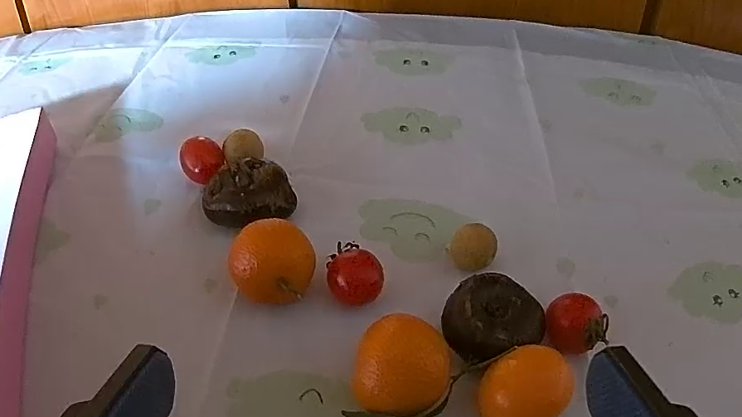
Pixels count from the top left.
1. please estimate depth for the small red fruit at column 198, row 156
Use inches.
11.4 in
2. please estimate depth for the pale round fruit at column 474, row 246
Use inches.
9.6 in
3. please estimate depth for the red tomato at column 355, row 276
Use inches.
9.0 in
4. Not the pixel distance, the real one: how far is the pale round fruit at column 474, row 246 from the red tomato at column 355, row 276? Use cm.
6.1 cm
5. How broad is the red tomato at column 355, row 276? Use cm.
2.6 cm
